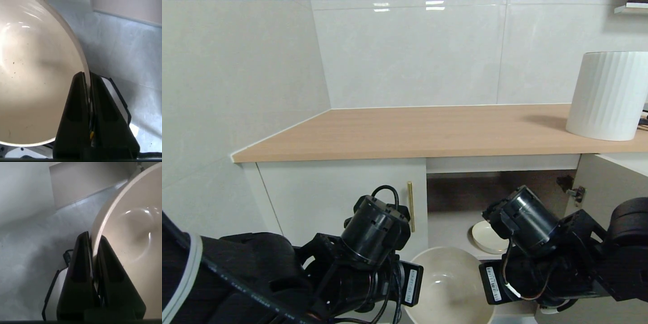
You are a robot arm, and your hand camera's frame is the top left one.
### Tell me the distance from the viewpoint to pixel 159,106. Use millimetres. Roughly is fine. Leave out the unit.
692

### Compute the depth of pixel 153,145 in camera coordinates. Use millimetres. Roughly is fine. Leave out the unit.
718

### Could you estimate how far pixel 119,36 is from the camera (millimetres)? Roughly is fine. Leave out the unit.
697

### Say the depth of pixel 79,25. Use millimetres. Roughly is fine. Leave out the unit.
715

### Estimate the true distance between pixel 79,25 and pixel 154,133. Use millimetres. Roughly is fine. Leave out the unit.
631

